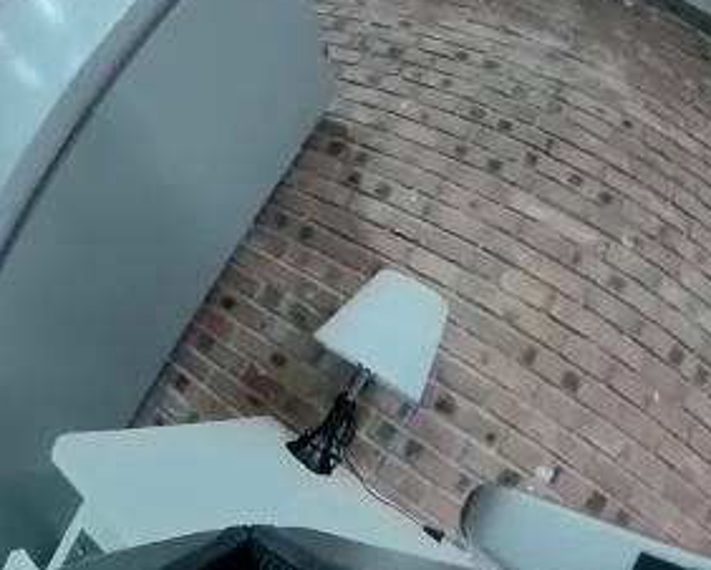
How much distance separates the camera from pixel (76, 314)? Report lengths in millimeters. Reply in plain English.
Answer:
Relative to the camera, pixel (76, 314) sits at a depth of 481 millimetres.
What's the range from the camera to pixel (94, 197)? Report lengths in millimeters. Reply in plain English.
Answer:
Pixel (94, 197) has a depth from the camera of 435 millimetres.
Depth reading at pixel (112, 329)? Report lengths in millimeters. Reply in plain English.
Answer:
The z-distance from the camera to pixel (112, 329) is 568 millimetres.
